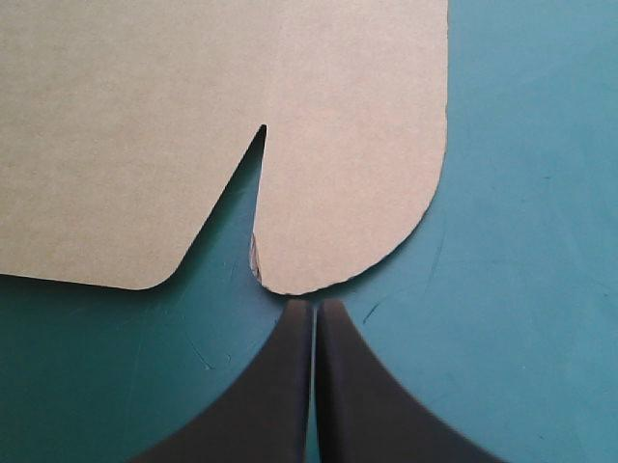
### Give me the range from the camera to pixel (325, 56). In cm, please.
Around 28.2 cm

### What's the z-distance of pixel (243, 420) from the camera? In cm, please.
Around 6.9 cm

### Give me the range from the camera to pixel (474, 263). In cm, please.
Around 23.0 cm

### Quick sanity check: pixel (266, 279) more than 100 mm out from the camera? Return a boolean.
True

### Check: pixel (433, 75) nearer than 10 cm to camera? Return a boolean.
False

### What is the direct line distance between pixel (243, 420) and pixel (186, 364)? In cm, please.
Around 16.1 cm

